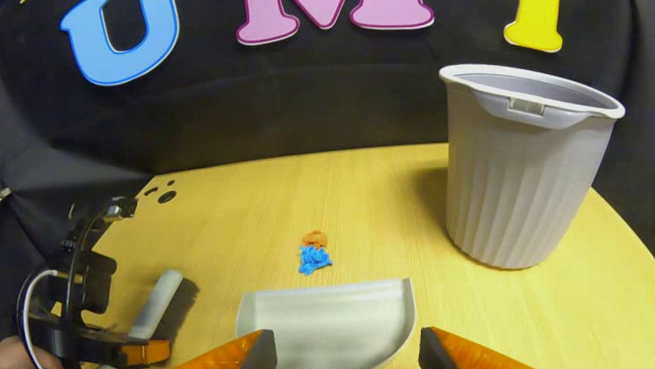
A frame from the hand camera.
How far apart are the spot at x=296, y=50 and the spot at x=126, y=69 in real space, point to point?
about 371 mm
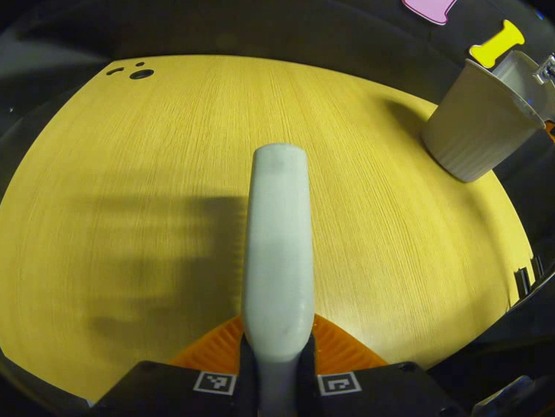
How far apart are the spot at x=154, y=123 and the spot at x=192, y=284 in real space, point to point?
about 249 mm
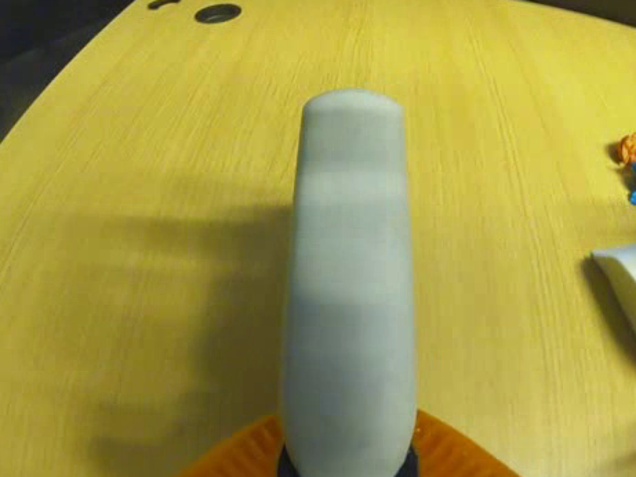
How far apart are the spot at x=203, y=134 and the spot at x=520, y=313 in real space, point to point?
about 256 mm
